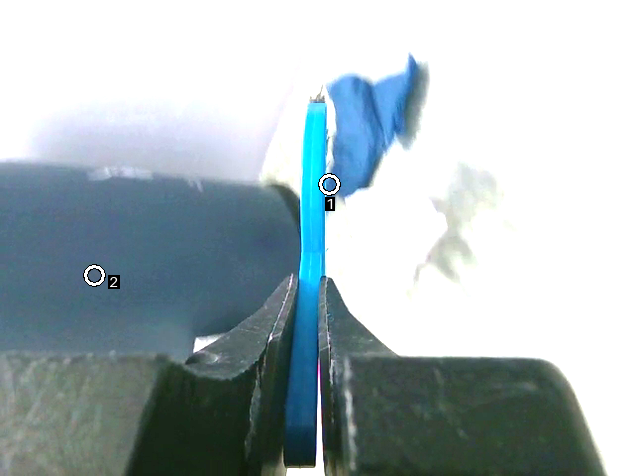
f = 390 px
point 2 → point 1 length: 0.195 m.
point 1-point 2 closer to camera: Point 2.
